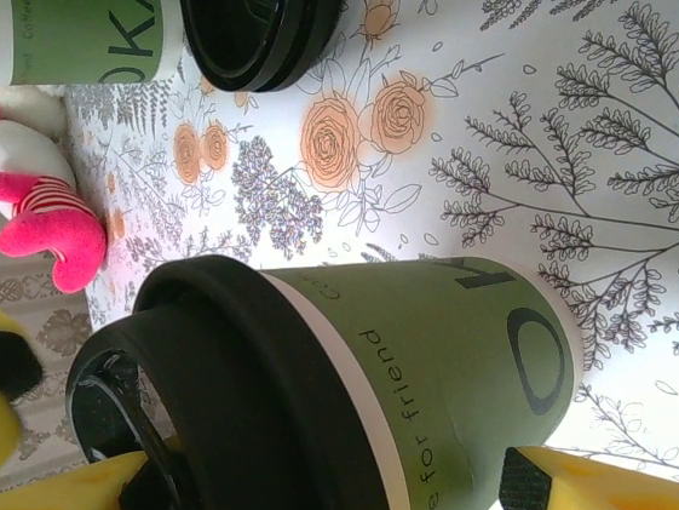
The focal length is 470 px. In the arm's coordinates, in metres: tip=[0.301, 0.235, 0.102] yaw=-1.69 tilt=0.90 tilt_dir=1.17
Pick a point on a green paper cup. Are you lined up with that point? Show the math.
Green paper cup: at (449, 364)
Spot straight below the gripper: (555, 358)
Offset right in the picture: about 0.008 m (measured in the arm's xy plane; from this camera angle, the point appears left of the landing spot)
Offset up in the picture: about 0.019 m
Picture right, in the arm's axes = (cos(yaw), sin(yaw)) = (cos(-1.69), sin(-1.69)) = (-0.119, -0.993)
Picture up, in the arm's axes = (-sin(yaw), cos(yaw)) = (0.993, -0.119)
Move = offset right * picture right + offset up * picture up = 0.008 * (-0.119, -0.993) + 0.019 * (0.993, -0.119) = (0.018, -0.010) m
Target = tip + move = (0.301, 0.235) + (0.018, -0.010) = (0.319, 0.225) m
Length of the move = sqrt(0.018^2 + (-0.010)^2) = 0.021 m
Lined up (within 0.02 m)? 0.021 >= 0.02, so no
